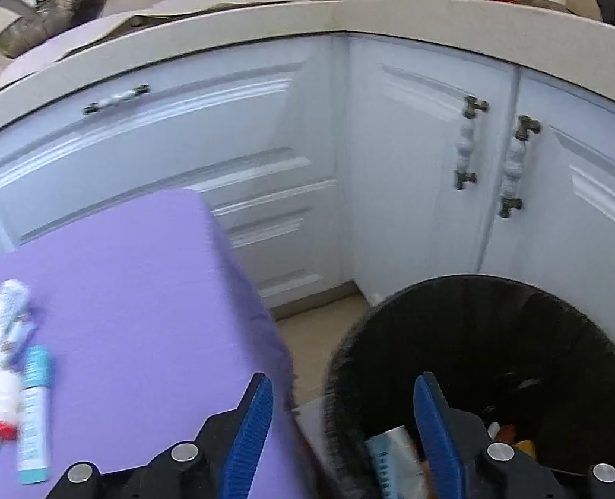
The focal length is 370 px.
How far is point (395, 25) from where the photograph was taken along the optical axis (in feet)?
1.399

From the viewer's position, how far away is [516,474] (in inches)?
2.26

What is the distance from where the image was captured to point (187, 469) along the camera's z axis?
0.067 m

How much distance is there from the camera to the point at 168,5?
55.4 centimetres

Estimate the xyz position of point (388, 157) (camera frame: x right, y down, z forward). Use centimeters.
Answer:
(13.5, -15.9, 60.2)

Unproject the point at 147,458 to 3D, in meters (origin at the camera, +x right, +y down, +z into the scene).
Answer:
(-0.077, 0.094, 0.138)

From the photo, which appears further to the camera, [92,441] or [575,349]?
[575,349]

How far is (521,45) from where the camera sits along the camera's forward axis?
0.828 ft

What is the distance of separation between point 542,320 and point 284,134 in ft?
1.805

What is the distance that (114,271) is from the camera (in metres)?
0.258

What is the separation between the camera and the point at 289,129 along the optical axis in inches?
26.69

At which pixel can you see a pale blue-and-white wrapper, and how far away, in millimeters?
[389, 478], 283 millimeters

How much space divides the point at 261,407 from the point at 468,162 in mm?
379

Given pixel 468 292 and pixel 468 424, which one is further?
pixel 468 292

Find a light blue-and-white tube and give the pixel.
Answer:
(34, 413)

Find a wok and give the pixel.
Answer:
(46,18)

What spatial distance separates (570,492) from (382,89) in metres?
0.596

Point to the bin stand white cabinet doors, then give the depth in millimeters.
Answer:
[419,169], 525 millimeters

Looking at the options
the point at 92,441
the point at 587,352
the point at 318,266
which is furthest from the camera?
the point at 318,266

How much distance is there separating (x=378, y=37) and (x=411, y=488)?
609 mm

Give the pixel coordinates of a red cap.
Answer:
[4,429]

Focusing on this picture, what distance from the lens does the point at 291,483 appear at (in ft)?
0.423
